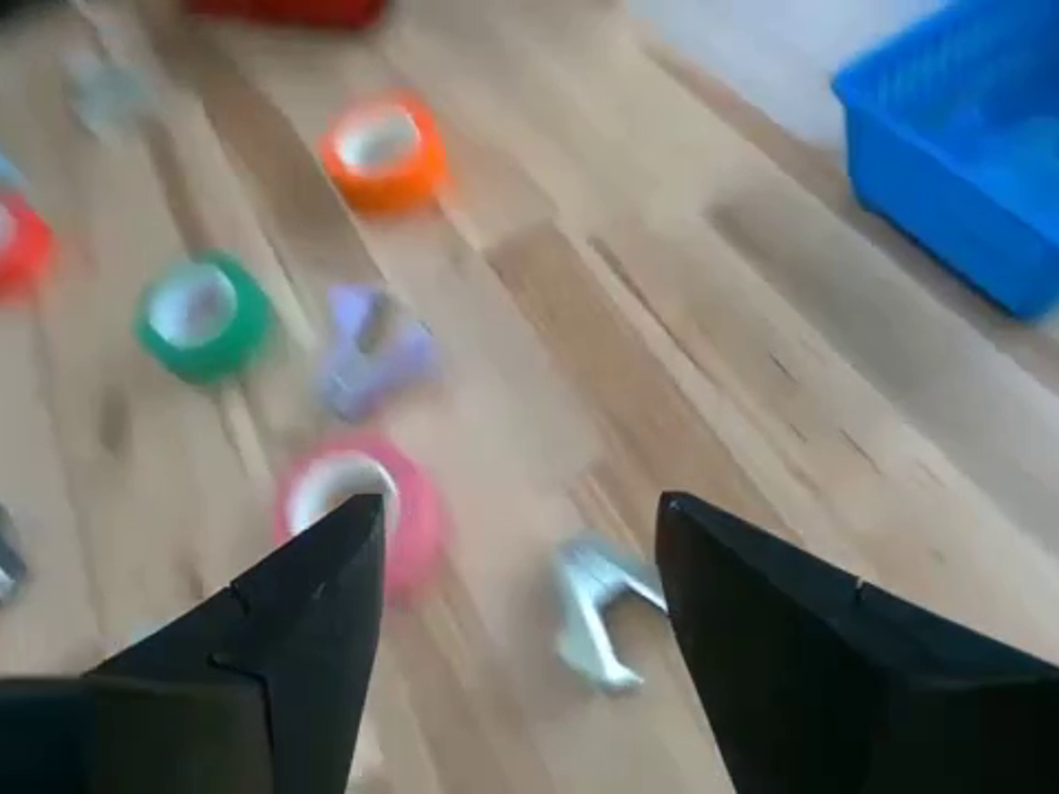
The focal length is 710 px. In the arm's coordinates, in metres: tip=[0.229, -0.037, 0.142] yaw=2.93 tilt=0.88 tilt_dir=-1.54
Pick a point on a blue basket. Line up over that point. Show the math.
Blue basket: pixel (1002, 100)
Where the gripper would land: (620, 660)
Gap right in the picture ≈ 0.183 m
Gap up in the picture ≈ 0.221 m
Picture right, in the arm's axes = (cos(yaw), sin(yaw)) = (cos(2.93), sin(2.93)) = (-0.978, 0.210)
Picture up, in the arm's axes = (-sin(yaw), cos(yaw)) = (-0.210, -0.978)
Move = gap right × picture right + gap up × picture up = 0.183 × (-0.978, 0.210) + 0.221 × (-0.210, -0.978) = (-0.225, -0.178) m
Target = tip + move = (0.229, -0.037) + (-0.225, -0.178) = (0.004, -0.215) m
Distance to move = √((-0.225)² + (-0.178)²) = 0.287 m
Lined up before moving (within 0.02 m)? 0.287 ≥ 0.02, so no
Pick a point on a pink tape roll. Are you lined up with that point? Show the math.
Pink tape roll: pixel (354, 464)
Where the gripper would land: (620, 660)
Gap right in the picture ≈ -0.095 m
Gap up in the picture ≈ 0.074 m
Picture right, in the arm's axes = (cos(yaw), sin(yaw)) = (cos(2.93), sin(2.93)) = (-0.978, 0.210)
Picture up, in the arm's axes = (-sin(yaw), cos(yaw)) = (-0.210, -0.978)
Move = gap right × picture right + gap up × picture up = -0.095 × (-0.978, 0.210) + 0.074 × (-0.210, -0.978) = (0.077, -0.092) m
Target = tip + move = (0.229, -0.037) + (0.077, -0.092) = (0.306, -0.129) m
Distance to move = √(0.077² + (-0.092)²) = 0.120 m
Lined up (within 0.02 m)? 0.120 ≥ 0.02, so no
